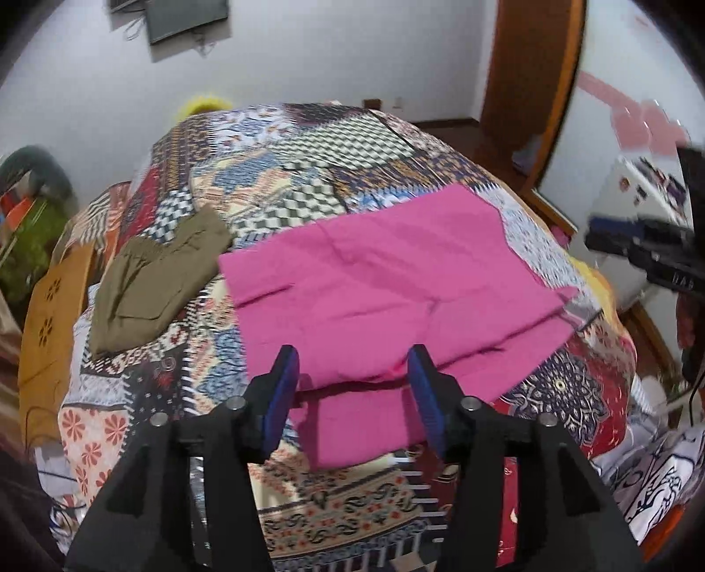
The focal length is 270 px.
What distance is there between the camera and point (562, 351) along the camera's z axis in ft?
0.588

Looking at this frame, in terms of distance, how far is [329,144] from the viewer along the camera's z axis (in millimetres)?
510

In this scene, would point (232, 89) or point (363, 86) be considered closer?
point (232, 89)

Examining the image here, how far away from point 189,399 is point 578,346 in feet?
1.223

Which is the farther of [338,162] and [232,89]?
[232,89]

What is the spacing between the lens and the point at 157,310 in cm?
27.0

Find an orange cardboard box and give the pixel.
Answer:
[48,325]

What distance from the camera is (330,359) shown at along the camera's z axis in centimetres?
15.2

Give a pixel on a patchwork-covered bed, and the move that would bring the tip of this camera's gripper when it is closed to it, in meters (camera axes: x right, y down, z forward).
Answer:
[308, 175], offset (-0.071, -0.204, 0.269)

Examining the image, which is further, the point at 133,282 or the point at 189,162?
the point at 189,162

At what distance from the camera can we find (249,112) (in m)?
0.589

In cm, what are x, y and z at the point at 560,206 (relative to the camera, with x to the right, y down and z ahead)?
(109.4, -41.1, 108.5)

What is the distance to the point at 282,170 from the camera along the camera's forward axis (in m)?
0.400

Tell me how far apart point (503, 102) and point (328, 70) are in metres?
1.375

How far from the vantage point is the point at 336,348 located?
15.8 cm

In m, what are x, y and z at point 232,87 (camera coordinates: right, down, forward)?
(-0.625, -1.012, 1.018)

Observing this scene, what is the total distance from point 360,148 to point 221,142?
1.036 ft

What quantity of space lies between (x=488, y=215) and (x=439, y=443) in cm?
34.1

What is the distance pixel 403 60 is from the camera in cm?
130.7
